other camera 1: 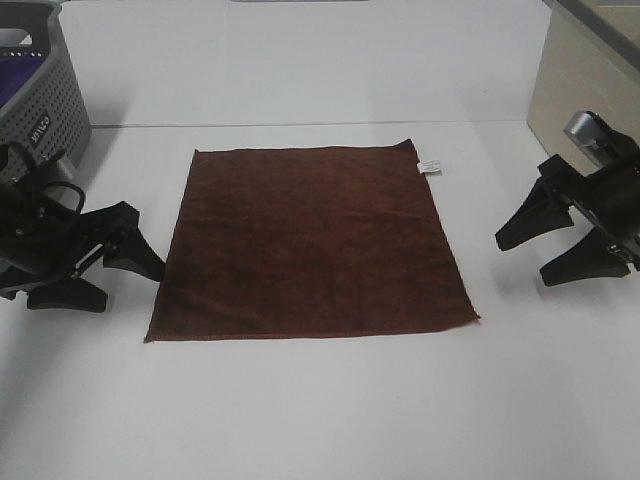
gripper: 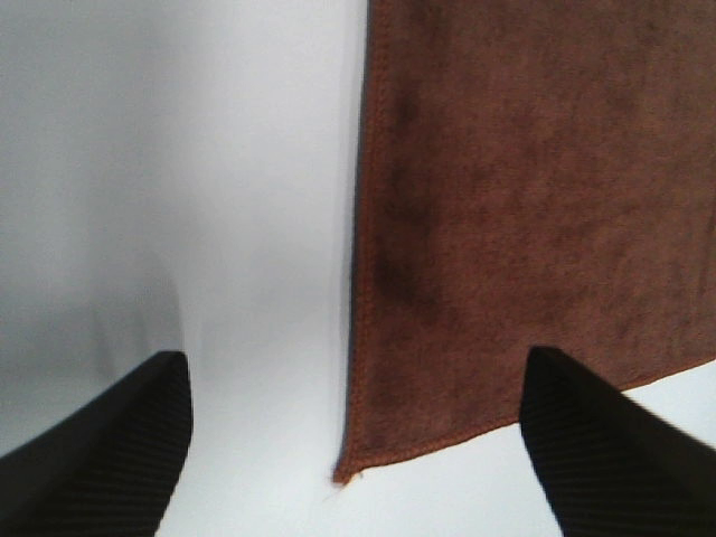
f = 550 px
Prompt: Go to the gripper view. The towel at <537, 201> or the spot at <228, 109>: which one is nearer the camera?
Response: The spot at <228, 109> is the nearer one.

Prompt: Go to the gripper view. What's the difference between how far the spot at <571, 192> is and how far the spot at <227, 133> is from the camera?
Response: It's 0.065 meters deeper.

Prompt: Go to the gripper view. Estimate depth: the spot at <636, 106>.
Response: Looks like 0.204 meters.

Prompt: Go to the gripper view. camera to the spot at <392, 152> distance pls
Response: Depth: 0.153 meters.

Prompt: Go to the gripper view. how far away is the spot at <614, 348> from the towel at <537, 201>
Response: approx 0.082 meters

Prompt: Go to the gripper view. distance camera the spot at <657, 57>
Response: Maybe 0.205 meters.

